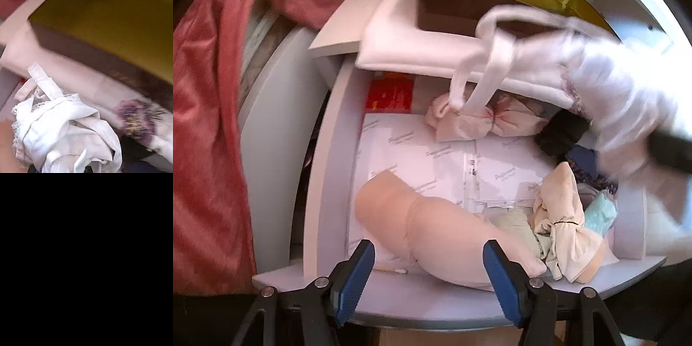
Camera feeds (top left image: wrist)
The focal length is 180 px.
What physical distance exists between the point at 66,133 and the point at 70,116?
1.2cm

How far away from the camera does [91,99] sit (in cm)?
21.6

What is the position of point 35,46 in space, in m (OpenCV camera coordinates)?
(-0.079, -0.067, 0.267)

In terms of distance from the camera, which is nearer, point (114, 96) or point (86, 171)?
point (86, 171)

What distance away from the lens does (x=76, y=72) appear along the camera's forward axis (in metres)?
0.237

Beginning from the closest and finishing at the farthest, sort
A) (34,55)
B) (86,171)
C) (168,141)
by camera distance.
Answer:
(86,171)
(168,141)
(34,55)

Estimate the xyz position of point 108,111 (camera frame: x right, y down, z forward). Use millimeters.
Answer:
(28, 29, 209)

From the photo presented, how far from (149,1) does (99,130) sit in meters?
0.289

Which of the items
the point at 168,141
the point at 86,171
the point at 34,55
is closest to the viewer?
the point at 86,171

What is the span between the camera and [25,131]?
0.362 ft

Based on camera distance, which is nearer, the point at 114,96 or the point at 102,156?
the point at 102,156

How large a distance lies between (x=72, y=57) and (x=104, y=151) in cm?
16.2

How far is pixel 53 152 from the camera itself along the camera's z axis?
10.2 centimetres

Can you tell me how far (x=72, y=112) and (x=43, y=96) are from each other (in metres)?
0.034

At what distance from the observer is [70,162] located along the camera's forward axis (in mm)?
101

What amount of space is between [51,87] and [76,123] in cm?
3.7

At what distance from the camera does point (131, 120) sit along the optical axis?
0.658ft

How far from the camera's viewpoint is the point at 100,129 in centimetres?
12.2

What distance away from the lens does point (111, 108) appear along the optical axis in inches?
8.26

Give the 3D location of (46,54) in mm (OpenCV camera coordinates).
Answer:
(-59, -49, 256)

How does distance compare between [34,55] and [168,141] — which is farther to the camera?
[34,55]

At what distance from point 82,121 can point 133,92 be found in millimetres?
119

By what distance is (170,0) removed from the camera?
29.9cm
